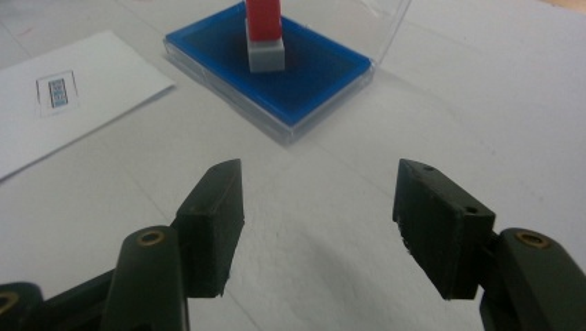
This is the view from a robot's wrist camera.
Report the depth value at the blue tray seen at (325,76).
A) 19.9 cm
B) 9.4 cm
A)

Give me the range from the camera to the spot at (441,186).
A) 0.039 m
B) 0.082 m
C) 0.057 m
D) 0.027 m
B)

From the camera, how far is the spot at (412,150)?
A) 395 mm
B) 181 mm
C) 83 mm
B)

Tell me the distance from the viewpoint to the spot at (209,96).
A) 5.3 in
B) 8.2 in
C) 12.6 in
B)

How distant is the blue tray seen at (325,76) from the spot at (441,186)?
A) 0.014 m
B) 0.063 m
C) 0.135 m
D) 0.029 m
C)

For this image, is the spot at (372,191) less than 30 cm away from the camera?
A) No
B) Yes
B)

